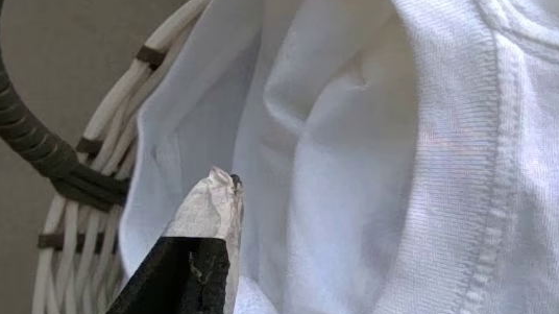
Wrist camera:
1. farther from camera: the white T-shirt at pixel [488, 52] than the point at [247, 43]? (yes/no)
No.
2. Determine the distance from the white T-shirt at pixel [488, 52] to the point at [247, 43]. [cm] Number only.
8.7
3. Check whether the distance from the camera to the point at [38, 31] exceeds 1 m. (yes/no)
No.
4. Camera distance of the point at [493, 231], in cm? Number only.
15.6
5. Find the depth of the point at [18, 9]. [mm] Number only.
601
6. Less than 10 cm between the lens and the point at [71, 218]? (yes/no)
No.
